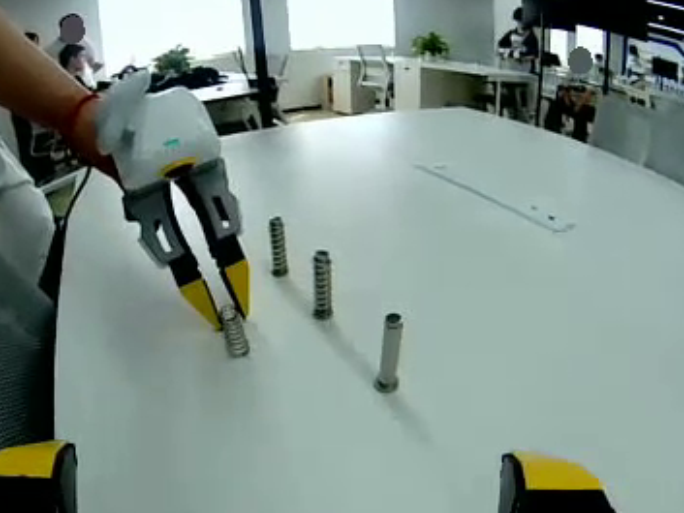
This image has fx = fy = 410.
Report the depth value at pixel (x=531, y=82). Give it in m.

3.736 metres.

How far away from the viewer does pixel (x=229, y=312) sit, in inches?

12.3 inches.

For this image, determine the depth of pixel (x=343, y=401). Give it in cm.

26.3 centimetres.

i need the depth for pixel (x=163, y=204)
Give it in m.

0.296 metres.

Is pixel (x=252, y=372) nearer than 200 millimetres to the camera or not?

No.

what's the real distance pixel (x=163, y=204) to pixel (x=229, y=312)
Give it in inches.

4.0 inches.

